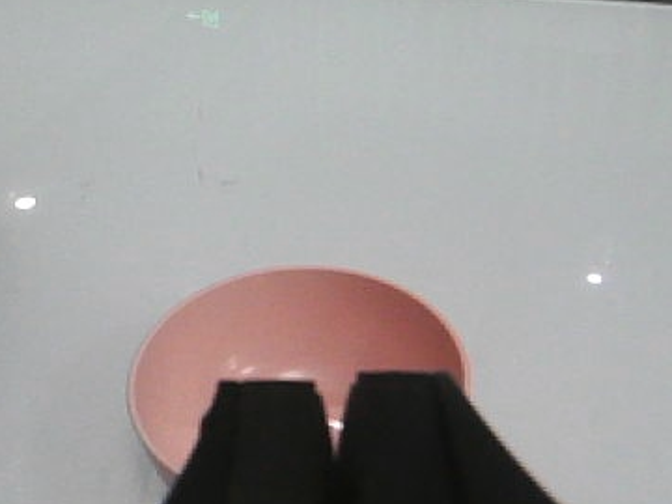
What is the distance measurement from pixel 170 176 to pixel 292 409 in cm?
51.9

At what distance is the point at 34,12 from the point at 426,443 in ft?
2.787

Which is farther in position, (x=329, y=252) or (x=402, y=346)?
(x=329, y=252)

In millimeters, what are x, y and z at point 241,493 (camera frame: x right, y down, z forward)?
(-9, 22, 86)

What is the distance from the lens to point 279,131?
654mm

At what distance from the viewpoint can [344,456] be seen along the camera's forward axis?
0.320ft

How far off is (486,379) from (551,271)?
0.325ft

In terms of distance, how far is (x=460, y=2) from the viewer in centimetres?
86.1

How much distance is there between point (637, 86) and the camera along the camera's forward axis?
2.317 feet

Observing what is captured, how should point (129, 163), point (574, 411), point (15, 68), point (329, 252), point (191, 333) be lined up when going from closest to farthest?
point (191, 333), point (574, 411), point (329, 252), point (129, 163), point (15, 68)

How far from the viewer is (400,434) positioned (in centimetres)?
9.7

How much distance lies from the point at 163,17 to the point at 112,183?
299mm

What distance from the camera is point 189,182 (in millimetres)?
600

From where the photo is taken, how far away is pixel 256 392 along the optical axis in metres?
0.104

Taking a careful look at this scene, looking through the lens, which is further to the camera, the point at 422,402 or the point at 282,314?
the point at 282,314

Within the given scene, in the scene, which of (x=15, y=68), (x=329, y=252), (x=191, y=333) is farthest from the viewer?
(x=15, y=68)

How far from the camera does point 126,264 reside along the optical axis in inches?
20.64

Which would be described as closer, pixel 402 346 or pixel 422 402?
pixel 422 402

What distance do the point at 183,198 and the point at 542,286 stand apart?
229 mm

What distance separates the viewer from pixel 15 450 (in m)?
0.413

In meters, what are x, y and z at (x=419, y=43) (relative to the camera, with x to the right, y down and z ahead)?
(0.071, -0.178, 0.780)

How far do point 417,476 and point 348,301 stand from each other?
0.332m

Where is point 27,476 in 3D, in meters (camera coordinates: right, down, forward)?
(-0.133, 0.096, 0.401)
